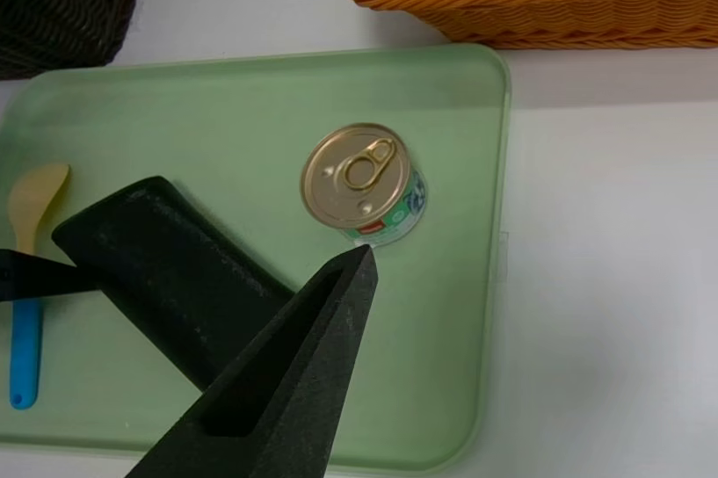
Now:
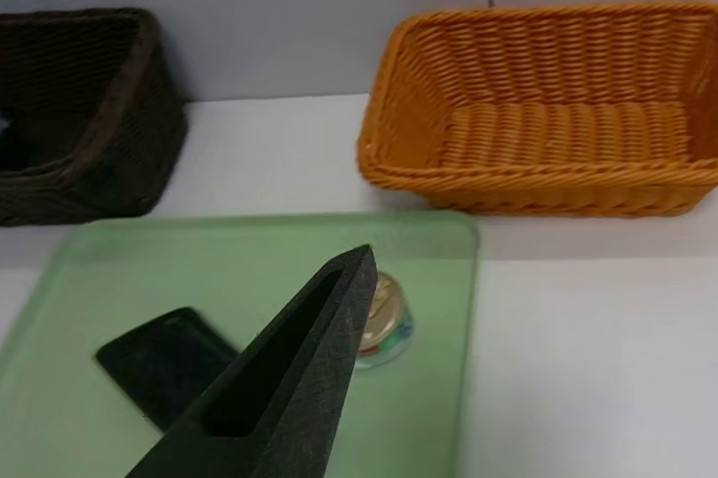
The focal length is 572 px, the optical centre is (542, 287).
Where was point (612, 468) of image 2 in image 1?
[676, 373]
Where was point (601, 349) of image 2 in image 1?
[664, 222]
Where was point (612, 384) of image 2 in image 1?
[678, 267]
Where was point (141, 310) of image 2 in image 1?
[113, 181]
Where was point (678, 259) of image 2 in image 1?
out of view
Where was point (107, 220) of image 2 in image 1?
[60, 72]
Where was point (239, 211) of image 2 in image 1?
[213, 55]
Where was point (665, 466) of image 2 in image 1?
out of view
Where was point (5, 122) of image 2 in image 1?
out of view
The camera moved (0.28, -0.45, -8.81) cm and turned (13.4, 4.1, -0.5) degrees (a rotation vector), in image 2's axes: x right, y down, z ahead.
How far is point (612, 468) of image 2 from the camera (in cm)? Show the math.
In image 1: (676, 373)
Lens distortion: small
With the camera's turn undone = (676, 373) rotated by (-13.4, -4.1, 0.5) degrees = (639, 516)
Disparity in y = 516 - 468 = 48 px
Pixels from centre = 516 - 287 = 229 px
Depth = (focal length × move down - pixels from centre × move ahead) / disparity = (572 × (-0.45) - 229 × (-8.81)) / 48 = (-257.4 - (-2017.49)) / 48 = 1760.09 / 48 = 36.7 cm
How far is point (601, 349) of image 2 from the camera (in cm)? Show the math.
In image 1: (664, 222)
Lens distortion: small
With the camera's turn undone = (664, 222) rotated by (-13.4, -4.1, 0.5) degrees = (622, 357)
Disparity in x = 622 - 601 = 21 px
Pixels from centre = 622 - 542 = 80 px
Depth = (focal length × move right - pixels from centre × move ahead) / disparity = (572 × 0.28 - 80 × (-8.81)) / 21 = (160.16 - (-704.8)) / 21 = 864.96 / 21 = 41.2 cm
